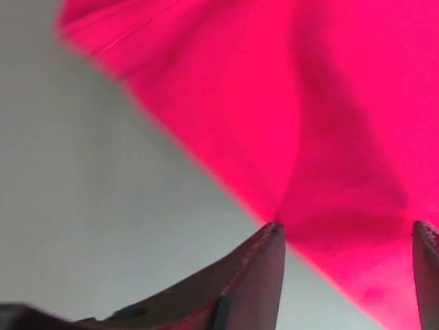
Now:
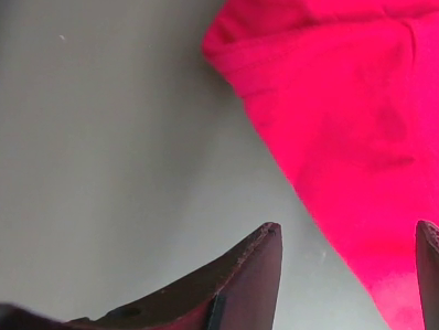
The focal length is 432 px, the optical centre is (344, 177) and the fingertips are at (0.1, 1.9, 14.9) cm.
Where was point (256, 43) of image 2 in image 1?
[120, 10]
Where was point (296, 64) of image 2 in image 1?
[176, 28]
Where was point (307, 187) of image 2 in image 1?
[228, 169]
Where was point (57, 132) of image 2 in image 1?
out of view
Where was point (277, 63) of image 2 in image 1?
[150, 30]
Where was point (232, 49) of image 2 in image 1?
[93, 21]
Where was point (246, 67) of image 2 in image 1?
[115, 42]
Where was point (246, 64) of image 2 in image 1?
[114, 37]
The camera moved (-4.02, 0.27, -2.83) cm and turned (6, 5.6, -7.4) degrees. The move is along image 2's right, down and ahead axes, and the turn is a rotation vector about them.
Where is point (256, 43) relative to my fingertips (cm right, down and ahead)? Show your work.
Same point in image 1: (120, 10)
Lens distortion: small
Without the rotation = (120, 10) rotated by (-6, -5.6, 7.4) degrees = (95, 22)
Shift in x = 95 - 256 = -161 px
Pixels from centre = 95 - 344 = -249 px
Depth = (focal length * move right - pixels from centre * move ahead) / shift = (432 * (-4.02) - (-249) * (-2.83)) / (-161) = (-1736.64 - 704.67) / (-161) = -2441.31 / (-161) = 15.2 cm
Right of the camera = (x - centre x) * depth / focal length = (256 - 344) * 15.2 / 432 = -3.1 cm
Down from the camera = (y - centre y) * depth / focal length = (43 - 177) * 15.2 / 432 = -4.7 cm
From the fingertips = (right, down, depth) - fingertips = (-3.1, -4.7, 15.2) - (0.1, 1.9, 14.9) = (-3.2, -6.6, 0.3) cm
Would the fingertips close on that exact spot? no
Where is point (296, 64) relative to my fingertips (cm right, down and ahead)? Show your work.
Same point in image 1: (176, 28)
Lens distortion: small
Without the rotation = (176, 28) rotated by (-6, -5.6, 7.4) degrees = (150, 49)
Shift in x = 150 - 296 = -146 px
Pixels from centre = 150 - 344 = -194 px
Depth = (focal length * move right - pixels from centre * move ahead) / shift = (432 * (-4.02) - (-194) * (-2.83)) / (-146) = (-1736.64 - 549.02) / (-146) = -2285.66 / (-146) = 15.7 cm
Right of the camera = (x - centre x) * depth / focal length = (296 - 344) * 15.7 / 432 = -1.7 cm
Down from the camera = (y - centre y) * depth / focal length = (64 - 177) * 15.7 / 432 = -4.1 cm
From the fingertips = (right, down, depth) - fingertips = (-1.7, -4.1, 15.7) - (0.1, 1.9, 14.9) = (-1.8, -6.0, 0.8) cm
Would the fingertips close on that exact spot? no
